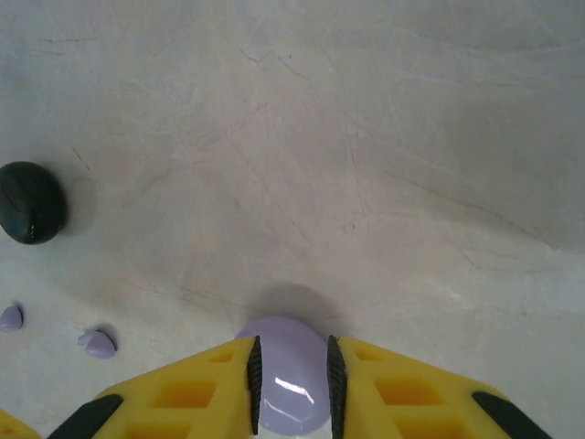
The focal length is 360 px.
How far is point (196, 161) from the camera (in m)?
0.161
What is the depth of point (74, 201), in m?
0.208
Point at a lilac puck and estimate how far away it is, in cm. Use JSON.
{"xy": [291, 394], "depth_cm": 13.8}
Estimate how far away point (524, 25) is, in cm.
9.9
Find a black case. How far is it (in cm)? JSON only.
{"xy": [29, 202], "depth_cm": 19.9}
